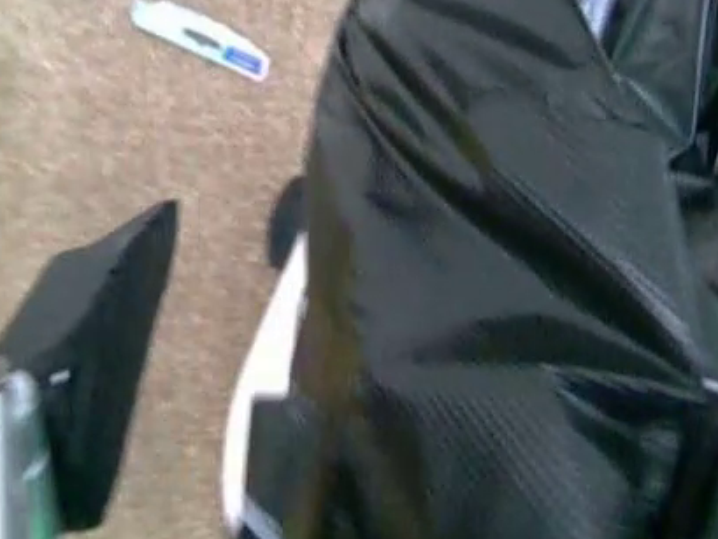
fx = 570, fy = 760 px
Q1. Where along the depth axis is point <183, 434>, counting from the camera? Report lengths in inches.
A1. 14.2 inches

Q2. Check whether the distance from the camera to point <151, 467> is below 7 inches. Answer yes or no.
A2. no

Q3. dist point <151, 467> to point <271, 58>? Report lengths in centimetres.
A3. 25.1 centimetres

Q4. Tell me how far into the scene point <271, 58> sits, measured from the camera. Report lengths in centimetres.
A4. 45.4 centimetres

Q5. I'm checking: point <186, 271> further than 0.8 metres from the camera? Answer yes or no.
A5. no

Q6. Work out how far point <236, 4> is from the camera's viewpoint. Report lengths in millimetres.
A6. 454 millimetres

